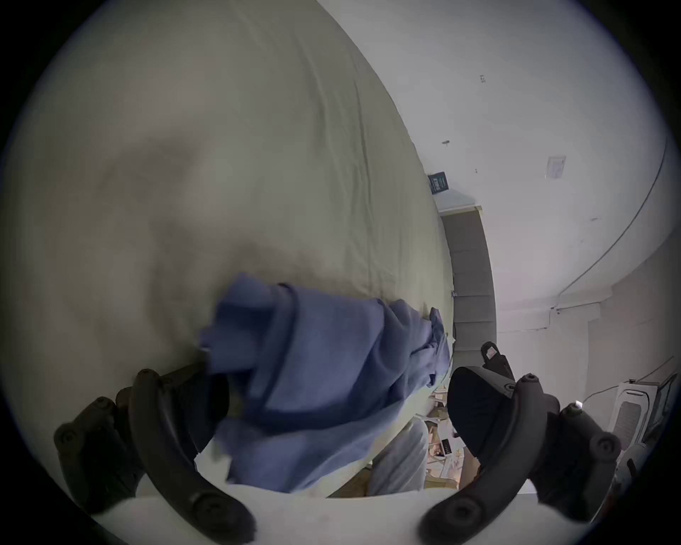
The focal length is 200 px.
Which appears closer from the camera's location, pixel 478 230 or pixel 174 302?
pixel 174 302

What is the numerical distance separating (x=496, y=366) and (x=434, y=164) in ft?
3.680

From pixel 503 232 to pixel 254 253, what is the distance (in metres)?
2.089

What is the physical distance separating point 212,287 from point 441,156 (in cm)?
126.5

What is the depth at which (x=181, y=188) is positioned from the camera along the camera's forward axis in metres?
0.062

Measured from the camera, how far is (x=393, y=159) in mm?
346

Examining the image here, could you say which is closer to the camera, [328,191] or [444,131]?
[328,191]

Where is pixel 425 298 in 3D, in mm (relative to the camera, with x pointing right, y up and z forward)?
(201, -59, 451)

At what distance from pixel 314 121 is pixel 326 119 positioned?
0.083ft

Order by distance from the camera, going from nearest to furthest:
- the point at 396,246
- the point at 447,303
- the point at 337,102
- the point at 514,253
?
1. the point at 337,102
2. the point at 396,246
3. the point at 447,303
4. the point at 514,253

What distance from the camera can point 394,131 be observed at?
1.432ft

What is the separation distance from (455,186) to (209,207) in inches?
56.56

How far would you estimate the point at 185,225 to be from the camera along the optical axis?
0.064 metres

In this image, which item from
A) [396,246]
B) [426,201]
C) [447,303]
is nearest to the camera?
[396,246]

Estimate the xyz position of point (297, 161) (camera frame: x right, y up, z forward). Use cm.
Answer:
(-3.0, 7.6, 12.1)

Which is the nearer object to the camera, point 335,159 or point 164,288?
point 164,288

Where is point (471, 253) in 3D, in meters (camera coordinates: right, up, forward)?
(0.834, 0.127, 1.106)

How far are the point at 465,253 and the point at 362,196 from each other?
120.9 centimetres

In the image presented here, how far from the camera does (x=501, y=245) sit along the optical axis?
1.614m

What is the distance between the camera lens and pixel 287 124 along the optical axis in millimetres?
114

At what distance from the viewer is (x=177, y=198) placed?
0.198ft

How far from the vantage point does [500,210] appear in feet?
3.957

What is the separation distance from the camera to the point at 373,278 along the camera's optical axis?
205mm
